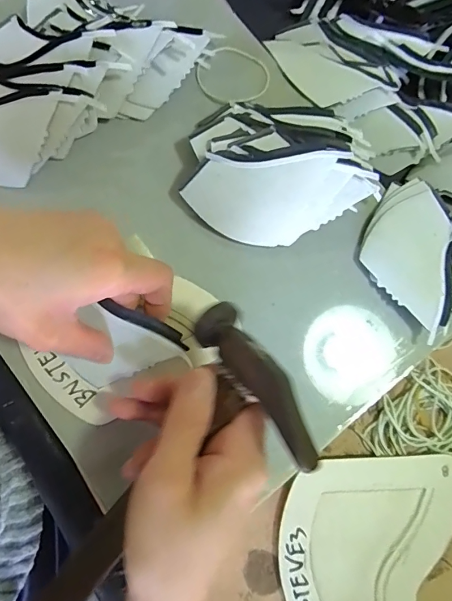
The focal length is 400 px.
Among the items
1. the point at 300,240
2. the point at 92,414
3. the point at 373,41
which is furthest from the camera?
the point at 373,41

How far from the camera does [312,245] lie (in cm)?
29.0

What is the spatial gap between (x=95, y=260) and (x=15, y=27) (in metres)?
0.192

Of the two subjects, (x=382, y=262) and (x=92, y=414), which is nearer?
(x=92, y=414)

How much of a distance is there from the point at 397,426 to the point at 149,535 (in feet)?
0.648

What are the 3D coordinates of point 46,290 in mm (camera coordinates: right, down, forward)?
(-87, -6, 189)

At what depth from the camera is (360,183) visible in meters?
0.274

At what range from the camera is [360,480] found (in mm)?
297

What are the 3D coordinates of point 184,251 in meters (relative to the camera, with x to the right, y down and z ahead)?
(-0.031, -0.036, 0.285)

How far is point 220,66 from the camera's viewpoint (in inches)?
11.64

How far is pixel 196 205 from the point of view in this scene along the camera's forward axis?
0.270 m

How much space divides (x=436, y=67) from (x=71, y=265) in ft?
1.130

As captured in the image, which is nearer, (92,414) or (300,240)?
(92,414)

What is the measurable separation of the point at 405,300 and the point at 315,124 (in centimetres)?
13.8

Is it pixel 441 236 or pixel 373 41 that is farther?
pixel 373 41

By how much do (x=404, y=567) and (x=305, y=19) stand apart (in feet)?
1.412

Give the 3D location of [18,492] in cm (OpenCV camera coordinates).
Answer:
(-17.7, 16.2, 34.2)

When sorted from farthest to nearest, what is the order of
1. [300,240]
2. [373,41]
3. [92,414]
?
1. [373,41]
2. [300,240]
3. [92,414]

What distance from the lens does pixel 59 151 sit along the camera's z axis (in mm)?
264

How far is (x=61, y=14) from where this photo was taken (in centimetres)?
25.7

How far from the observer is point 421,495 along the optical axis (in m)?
0.302

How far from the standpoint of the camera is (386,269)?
0.957 ft

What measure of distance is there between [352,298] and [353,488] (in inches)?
5.13
